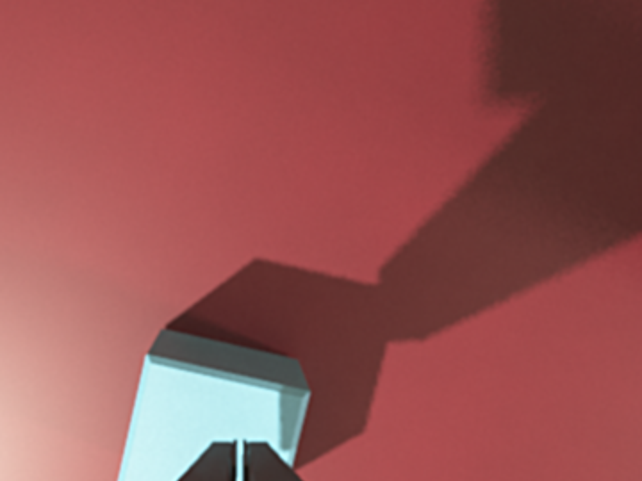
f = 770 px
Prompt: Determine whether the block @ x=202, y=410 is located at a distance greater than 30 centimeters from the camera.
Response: No.

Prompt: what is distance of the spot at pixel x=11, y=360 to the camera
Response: Approx. 19.5 centimeters.

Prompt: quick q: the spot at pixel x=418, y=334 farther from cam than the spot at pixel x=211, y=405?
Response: Yes.

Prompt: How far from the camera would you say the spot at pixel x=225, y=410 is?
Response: Approx. 16.5 centimeters.

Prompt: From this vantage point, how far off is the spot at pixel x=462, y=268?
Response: Approx. 20.7 centimeters.

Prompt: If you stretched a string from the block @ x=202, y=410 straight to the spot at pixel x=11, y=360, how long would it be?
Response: Approx. 6.4 centimeters.

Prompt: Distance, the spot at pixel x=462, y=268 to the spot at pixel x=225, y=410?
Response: Approx. 7.7 centimeters.

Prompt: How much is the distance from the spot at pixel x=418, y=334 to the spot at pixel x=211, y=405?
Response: Approx. 6.6 centimeters.

